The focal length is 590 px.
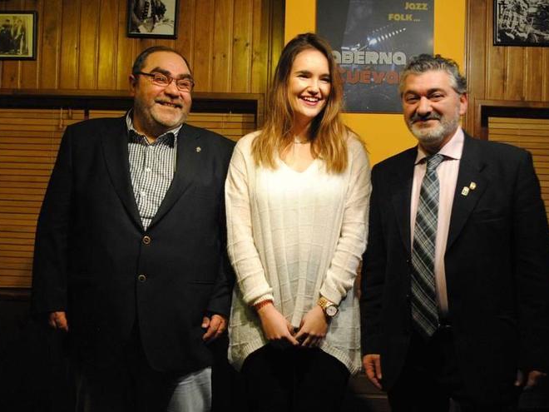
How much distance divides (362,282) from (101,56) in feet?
7.24

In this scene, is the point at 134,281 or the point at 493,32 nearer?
the point at 134,281

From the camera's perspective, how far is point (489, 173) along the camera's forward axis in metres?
1.92

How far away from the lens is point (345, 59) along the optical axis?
322 centimetres

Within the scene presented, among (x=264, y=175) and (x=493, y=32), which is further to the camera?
(x=493, y=32)

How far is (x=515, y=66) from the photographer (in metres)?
3.37

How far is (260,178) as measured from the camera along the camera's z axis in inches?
81.0

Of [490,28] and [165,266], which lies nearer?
[165,266]

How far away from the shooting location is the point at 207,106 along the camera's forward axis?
3.49m

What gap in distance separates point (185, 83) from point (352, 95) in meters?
1.15

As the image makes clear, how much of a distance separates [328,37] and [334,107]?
119 centimetres

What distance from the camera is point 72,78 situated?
3.49 meters

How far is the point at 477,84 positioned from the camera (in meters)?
3.36

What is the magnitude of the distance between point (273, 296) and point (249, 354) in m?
0.21

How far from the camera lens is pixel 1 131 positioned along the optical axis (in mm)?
3612

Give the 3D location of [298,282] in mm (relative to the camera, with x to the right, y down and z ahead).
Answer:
(80, 258, 1998)

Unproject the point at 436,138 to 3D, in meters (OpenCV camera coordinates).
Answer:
(0.55, -0.23, 1.99)

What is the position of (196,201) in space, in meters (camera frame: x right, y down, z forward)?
(-0.29, -0.02, 2.23)

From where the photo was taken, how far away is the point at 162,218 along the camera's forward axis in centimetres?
219

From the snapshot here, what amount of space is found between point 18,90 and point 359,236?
95.9 inches

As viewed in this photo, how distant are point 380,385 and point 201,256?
2.59 feet
